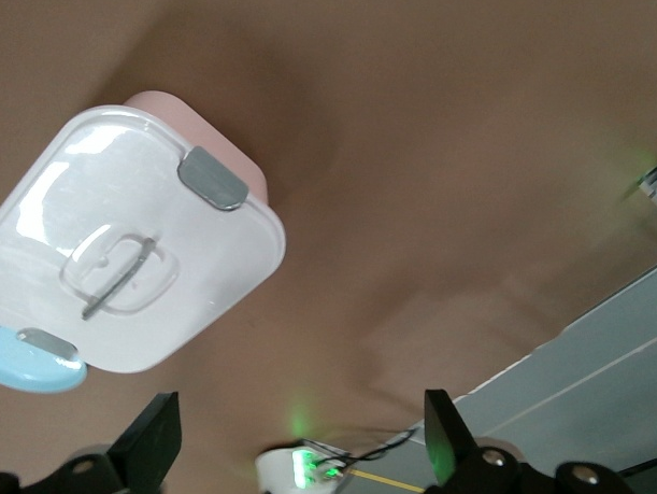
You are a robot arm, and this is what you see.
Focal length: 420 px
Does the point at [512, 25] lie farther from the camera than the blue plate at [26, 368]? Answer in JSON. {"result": false}
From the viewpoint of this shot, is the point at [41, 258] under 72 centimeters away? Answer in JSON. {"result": true}
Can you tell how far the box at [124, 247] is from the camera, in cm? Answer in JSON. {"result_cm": 41.8}
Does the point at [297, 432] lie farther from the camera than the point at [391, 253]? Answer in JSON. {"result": true}
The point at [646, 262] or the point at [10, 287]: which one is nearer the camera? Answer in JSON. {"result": "point at [10, 287]"}
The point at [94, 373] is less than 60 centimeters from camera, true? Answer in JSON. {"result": false}
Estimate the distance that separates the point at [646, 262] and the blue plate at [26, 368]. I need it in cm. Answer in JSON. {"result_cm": 110.7}
